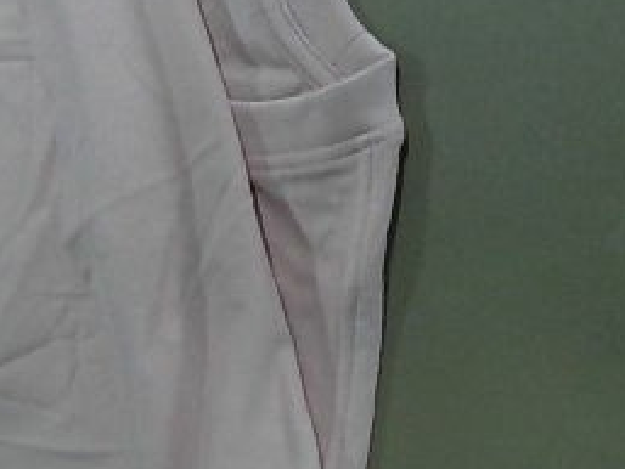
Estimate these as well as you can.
I'd like to know the distance between pixel (570, 443) and pixel (25, 171).
a. 10.8 in b. 7.4 in
b

Kindly provide the distance between pixel (412, 448) and pixel (18, 164).
a. 10.2 in b. 6.0 in
b

Which would the camera see as farther away: pixel (307, 465) or pixel (18, 164)?
a. pixel (307, 465) b. pixel (18, 164)
b

What is the distance between pixel (171, 198) and pixel (307, 465), measured point to point?
a. 1.6 in b. 3.3 in
b

From where this photo was taken, how far away is pixel (171, 198)?
a. 55.2 in b. 13.0 in c. 26.8 in
b

Can you tell how far pixel (412, 448) is from the camera?
a. 25.9 in b. 5.9 in c. 12.3 in
c

How far away does pixel (570, 443) sit from the point where this was shot?
a. 11.6 in b. 25.0 in
a

How far away from the viewer does pixel (331, 217) sit?
a. 27.2 in b. 18.6 in c. 12.7 in
c

